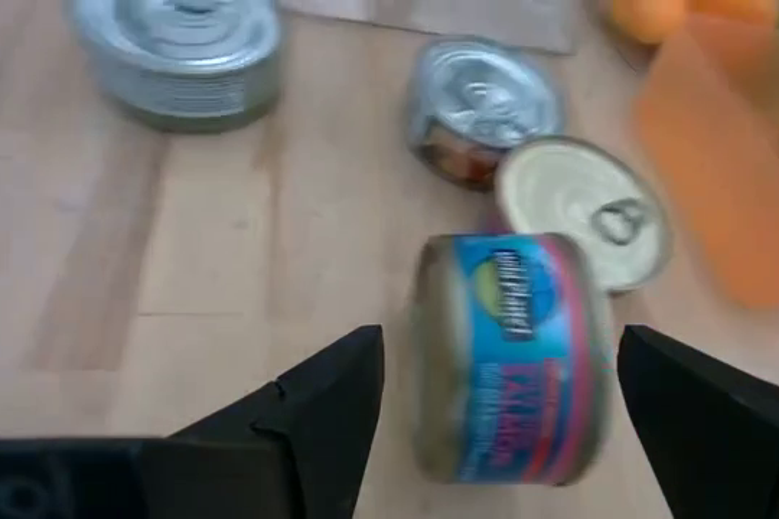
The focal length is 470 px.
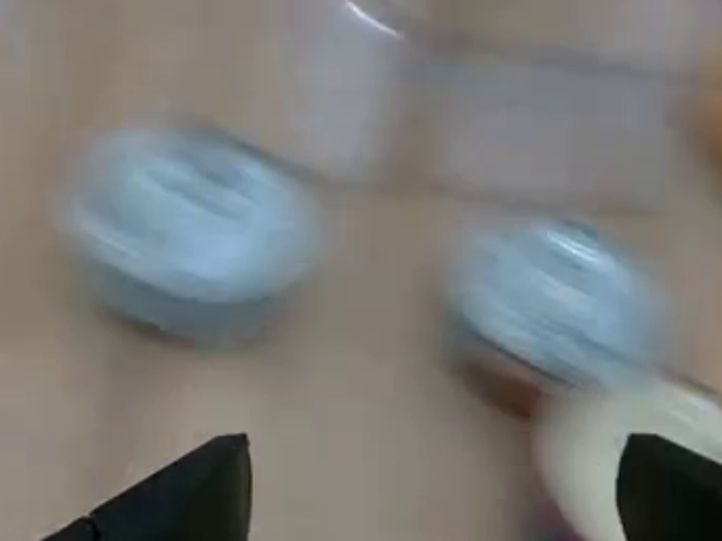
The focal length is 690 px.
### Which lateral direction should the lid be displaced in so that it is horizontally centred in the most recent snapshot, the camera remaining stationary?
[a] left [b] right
b

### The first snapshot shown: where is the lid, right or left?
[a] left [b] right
b

